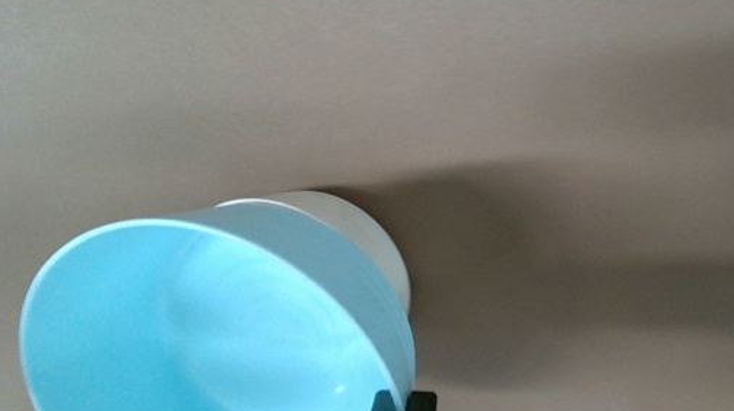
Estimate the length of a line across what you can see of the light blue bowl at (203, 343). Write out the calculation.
Actual size ≈ 10.9 cm
Opposite edges: (28, 387), (405, 313)
Size in the image = sqrt((405 - 28)^2 + (387 - 313)^2) = 384 px
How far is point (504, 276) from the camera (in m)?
0.273
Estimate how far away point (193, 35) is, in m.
0.279
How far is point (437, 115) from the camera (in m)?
0.255
